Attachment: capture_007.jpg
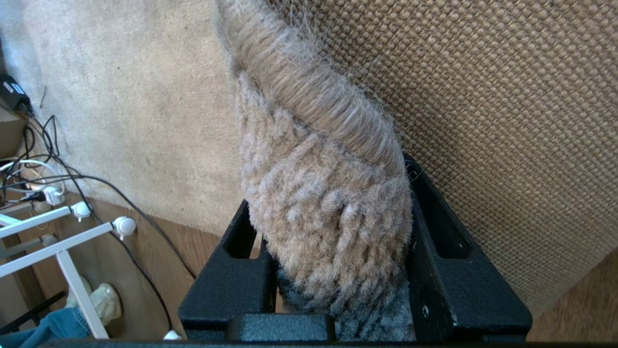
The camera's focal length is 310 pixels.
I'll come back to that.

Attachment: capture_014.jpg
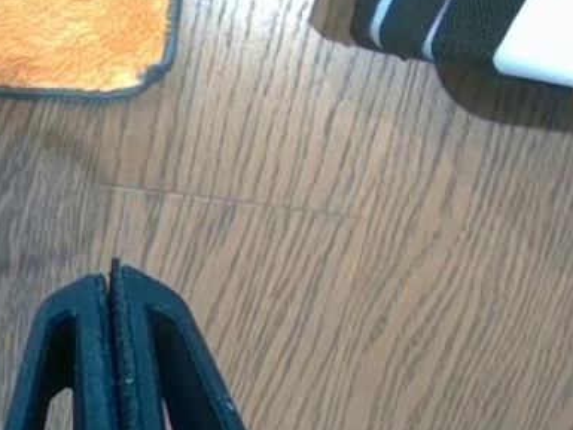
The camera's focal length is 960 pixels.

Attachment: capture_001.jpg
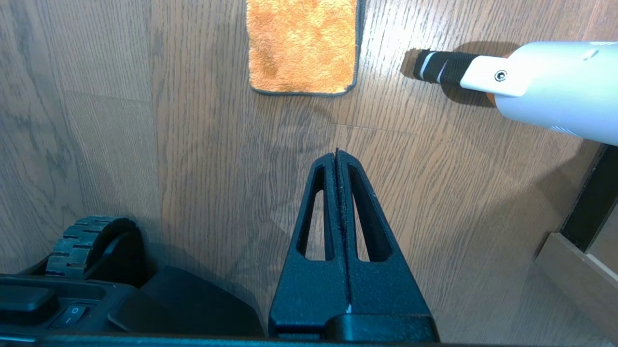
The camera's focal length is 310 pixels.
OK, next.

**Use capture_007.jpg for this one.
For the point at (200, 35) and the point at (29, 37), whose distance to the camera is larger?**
Looks like the point at (29, 37).

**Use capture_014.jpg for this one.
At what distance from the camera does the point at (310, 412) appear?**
I'd say 463mm.

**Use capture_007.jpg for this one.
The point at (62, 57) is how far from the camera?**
673mm or so.

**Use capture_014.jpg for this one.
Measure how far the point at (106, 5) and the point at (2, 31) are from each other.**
Somewhere around 43mm.

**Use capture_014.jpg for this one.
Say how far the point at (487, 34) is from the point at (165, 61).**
~126mm

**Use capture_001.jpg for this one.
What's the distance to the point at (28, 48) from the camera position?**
I'd estimate 409mm.

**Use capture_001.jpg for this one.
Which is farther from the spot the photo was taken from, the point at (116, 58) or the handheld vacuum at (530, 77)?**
The point at (116, 58) sits farther back.

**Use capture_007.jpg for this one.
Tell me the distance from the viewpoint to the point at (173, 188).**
Maybe 653mm.

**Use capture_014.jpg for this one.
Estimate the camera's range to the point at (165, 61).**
Looks like 395mm.

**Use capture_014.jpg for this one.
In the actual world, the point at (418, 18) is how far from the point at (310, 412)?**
Roughly 198mm.

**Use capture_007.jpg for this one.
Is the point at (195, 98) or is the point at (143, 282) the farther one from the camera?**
The point at (143, 282) is further.

